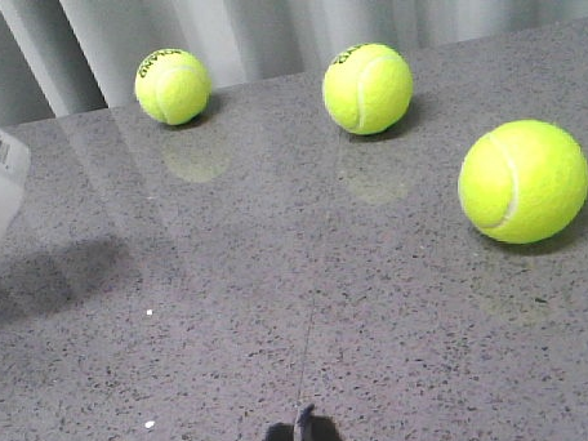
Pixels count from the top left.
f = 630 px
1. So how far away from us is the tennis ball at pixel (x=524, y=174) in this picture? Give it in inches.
~12.9 inches
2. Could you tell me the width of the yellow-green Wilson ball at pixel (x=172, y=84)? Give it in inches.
~2.7 inches
